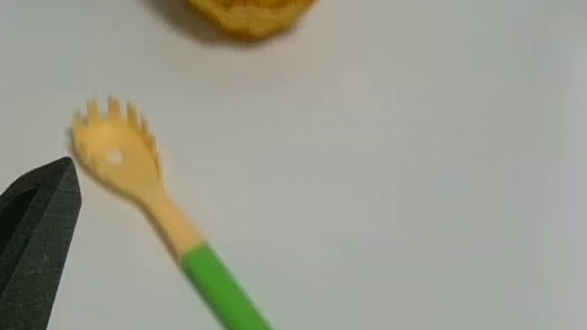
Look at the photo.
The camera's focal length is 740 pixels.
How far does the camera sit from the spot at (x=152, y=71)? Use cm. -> 43.4 cm.
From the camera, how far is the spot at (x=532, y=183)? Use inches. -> 16.9 in.
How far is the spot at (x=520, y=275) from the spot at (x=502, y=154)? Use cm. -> 8.7 cm.
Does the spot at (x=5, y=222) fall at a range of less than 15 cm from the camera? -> Yep.
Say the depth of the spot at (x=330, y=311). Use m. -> 0.346 m.
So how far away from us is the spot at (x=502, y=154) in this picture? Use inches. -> 17.3 in.
